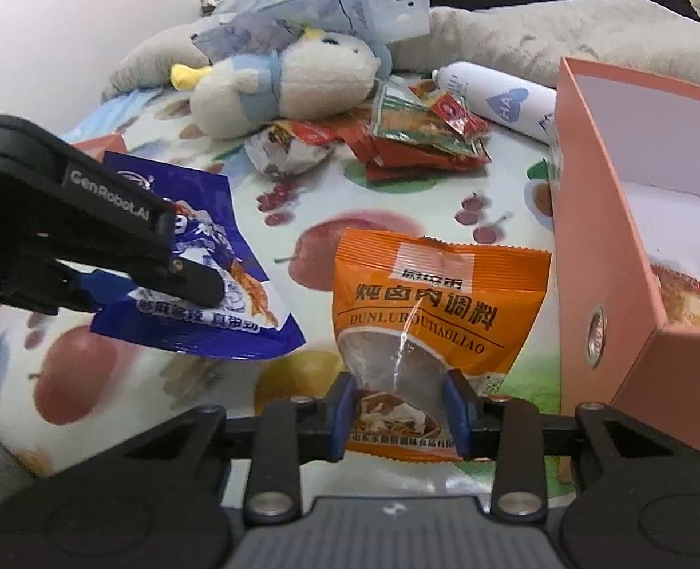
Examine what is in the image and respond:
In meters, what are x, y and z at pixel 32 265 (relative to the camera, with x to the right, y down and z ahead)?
(-0.154, -0.009, 0.163)

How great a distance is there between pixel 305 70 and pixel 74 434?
40.7cm

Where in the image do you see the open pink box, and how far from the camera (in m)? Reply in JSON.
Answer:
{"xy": [590, 200], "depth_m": 0.179}

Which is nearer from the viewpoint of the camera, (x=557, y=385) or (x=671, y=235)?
(x=557, y=385)

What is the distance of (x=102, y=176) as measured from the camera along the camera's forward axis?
0.115 metres

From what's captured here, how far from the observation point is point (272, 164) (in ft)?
1.286

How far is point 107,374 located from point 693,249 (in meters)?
0.459

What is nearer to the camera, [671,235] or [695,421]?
[695,421]

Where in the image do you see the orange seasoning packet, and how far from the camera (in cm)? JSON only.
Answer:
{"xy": [436, 315], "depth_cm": 15.0}

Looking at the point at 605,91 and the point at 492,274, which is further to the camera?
the point at 605,91

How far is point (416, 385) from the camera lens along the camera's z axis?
0.140 meters

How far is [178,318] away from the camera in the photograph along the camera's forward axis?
192mm

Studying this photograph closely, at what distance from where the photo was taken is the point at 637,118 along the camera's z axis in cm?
29.3

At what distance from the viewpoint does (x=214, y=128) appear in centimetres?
45.9

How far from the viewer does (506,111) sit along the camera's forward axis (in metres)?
0.404

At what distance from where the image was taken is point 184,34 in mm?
690

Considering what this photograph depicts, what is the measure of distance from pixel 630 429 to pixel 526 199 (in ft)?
0.995

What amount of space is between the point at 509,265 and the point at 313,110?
0.375 metres

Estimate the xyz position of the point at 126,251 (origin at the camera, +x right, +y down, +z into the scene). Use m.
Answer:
(-0.078, -0.011, 0.133)
